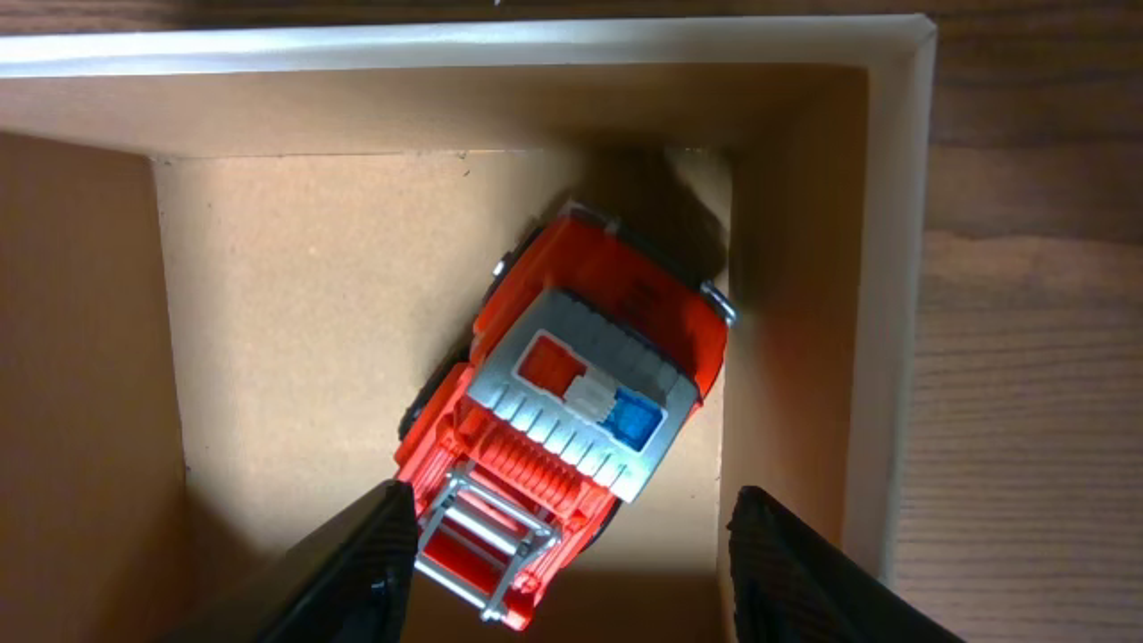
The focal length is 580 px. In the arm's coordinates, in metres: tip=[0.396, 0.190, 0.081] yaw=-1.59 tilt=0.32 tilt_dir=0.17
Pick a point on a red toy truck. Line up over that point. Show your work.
Red toy truck: pixel (542, 425)
Where the gripper would land: (572, 480)
Offset right in the image: about -0.006 m
Offset up in the image: about 0.013 m
Image right, in the arm's axes = (cos(yaw), sin(yaw)) = (cos(-1.59), sin(-1.59)) = (-0.019, -1.000)
Image up, in the arm's axes = (-sin(yaw), cos(yaw)) = (1.000, -0.019)
Move = offset right * image right + offset up * image up = -0.006 * (-0.019, -1.000) + 0.013 * (1.000, -0.019) = (0.013, 0.006) m
Target = tip + move = (0.396, 0.190) + (0.013, 0.006) = (0.409, 0.196) m
Distance to move = sqrt(0.013^2 + 0.006^2) = 0.014 m
Lined up already (within 0.02 m)? 0.014 < 0.02, so yes
